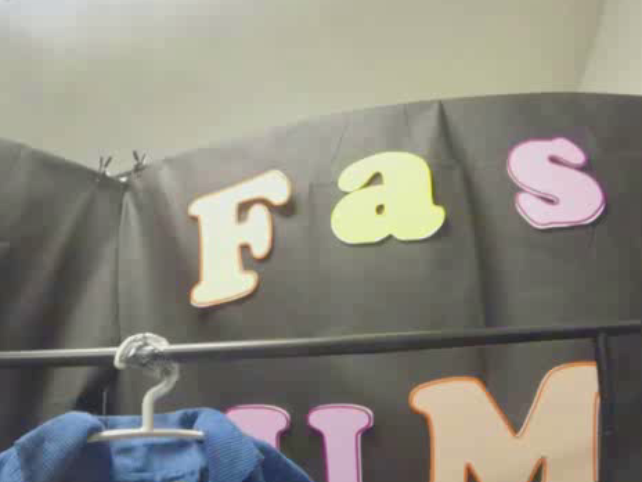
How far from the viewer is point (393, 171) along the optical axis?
0.982 m

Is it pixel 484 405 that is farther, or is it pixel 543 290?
pixel 543 290

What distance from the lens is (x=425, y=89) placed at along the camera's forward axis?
1212 mm

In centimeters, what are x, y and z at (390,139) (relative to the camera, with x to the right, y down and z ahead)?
(17.0, -28.4, 103.9)

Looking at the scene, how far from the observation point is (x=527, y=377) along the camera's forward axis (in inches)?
26.01

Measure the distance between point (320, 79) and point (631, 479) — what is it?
142.4 centimetres

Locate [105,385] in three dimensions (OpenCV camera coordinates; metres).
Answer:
(-0.524, 0.380, 0.923)

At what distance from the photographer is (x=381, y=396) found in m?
0.725

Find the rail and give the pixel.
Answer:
(238, 349)

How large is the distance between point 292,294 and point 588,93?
36.52 inches

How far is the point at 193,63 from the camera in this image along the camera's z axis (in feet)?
4.995

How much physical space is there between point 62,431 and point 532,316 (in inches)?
28.93

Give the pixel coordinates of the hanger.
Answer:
(147,414)

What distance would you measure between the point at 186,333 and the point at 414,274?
1.732ft

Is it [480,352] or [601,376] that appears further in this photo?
[480,352]

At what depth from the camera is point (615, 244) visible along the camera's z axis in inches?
28.24

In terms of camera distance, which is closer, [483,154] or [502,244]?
[502,244]

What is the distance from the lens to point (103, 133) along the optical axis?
1.520 m

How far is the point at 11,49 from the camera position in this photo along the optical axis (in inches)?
53.57
